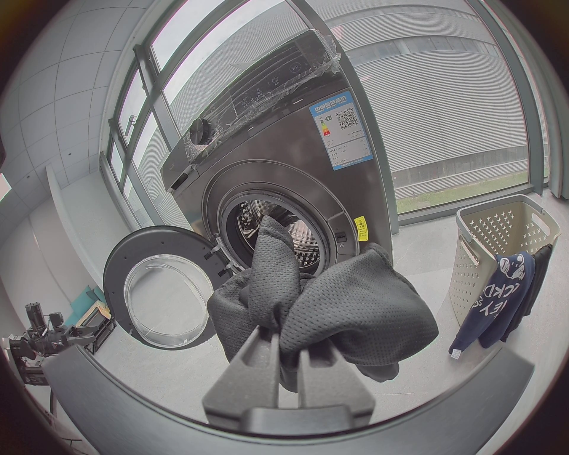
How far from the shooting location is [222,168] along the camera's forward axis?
324 millimetres

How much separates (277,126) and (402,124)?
0.928m

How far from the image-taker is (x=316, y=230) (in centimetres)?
32.2

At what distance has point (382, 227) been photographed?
257mm

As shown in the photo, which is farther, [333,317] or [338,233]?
[338,233]

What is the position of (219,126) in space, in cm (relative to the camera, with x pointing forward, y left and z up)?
(26.1, 13.1, 20.1)

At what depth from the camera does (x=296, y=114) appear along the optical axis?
0.212m

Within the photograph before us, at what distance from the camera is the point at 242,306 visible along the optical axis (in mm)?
96

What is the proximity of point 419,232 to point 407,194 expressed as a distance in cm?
26.7

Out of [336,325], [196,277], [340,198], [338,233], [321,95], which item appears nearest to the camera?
[336,325]

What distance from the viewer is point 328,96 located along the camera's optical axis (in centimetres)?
18.1

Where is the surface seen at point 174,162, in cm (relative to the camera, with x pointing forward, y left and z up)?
(36.7, 31.8, 18.6)

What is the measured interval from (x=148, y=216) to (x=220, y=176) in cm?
277.7

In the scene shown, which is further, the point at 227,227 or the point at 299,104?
the point at 227,227

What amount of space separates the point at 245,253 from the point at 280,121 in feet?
1.382

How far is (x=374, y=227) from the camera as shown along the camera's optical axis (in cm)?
26.4

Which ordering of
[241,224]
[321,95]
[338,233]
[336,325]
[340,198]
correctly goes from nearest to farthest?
[336,325] < [321,95] < [340,198] < [338,233] < [241,224]

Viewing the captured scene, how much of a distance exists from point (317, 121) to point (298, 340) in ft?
0.868

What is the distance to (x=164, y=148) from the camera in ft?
4.313

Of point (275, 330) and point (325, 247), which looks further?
point (325, 247)

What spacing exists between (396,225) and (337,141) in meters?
0.889

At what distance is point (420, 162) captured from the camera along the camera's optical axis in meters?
0.722

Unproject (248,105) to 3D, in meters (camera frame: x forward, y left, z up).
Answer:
(0.219, 0.064, 0.211)
